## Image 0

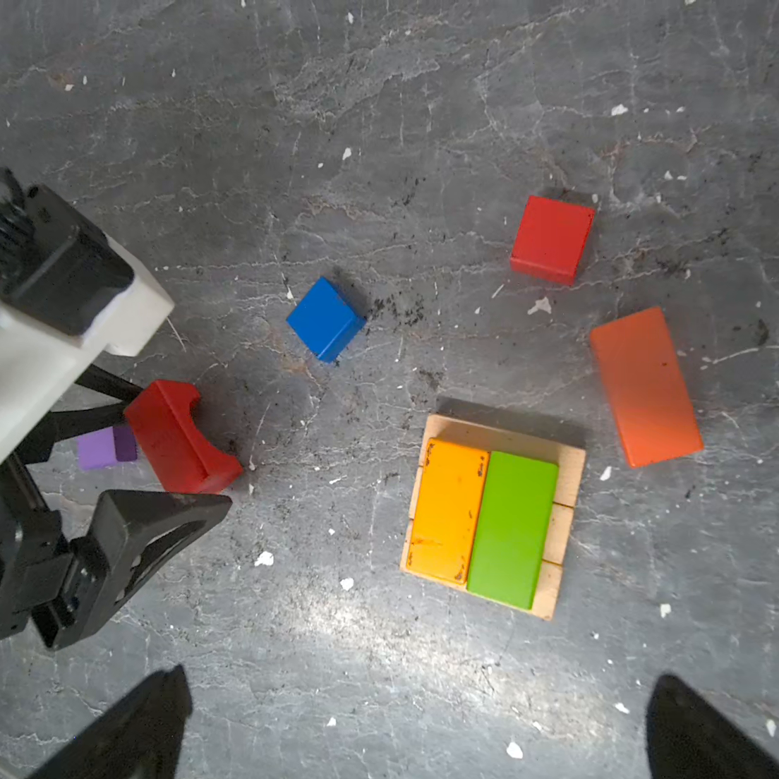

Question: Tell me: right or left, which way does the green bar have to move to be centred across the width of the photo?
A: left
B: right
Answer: A

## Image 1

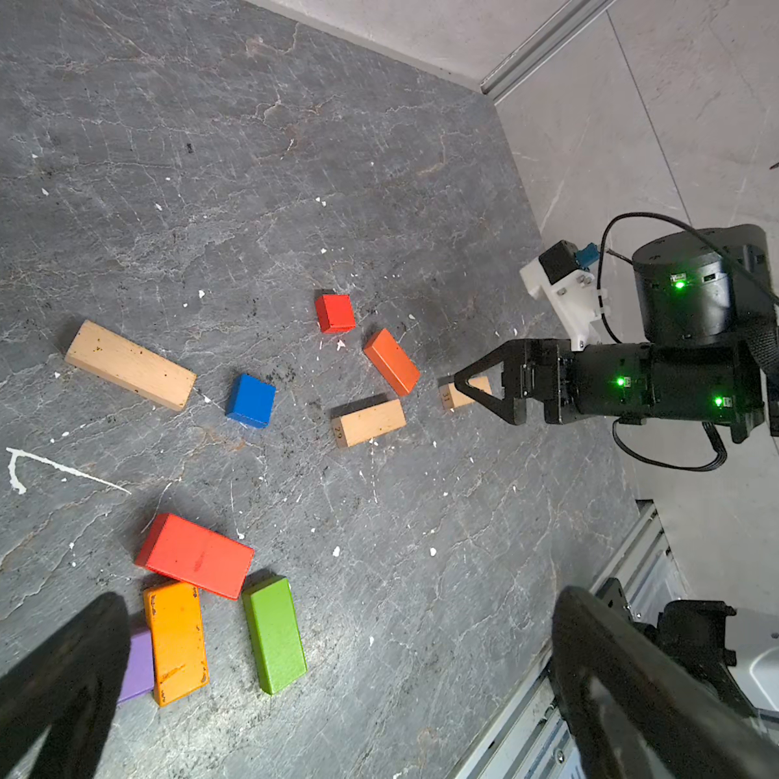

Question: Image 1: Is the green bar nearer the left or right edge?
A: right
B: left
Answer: B

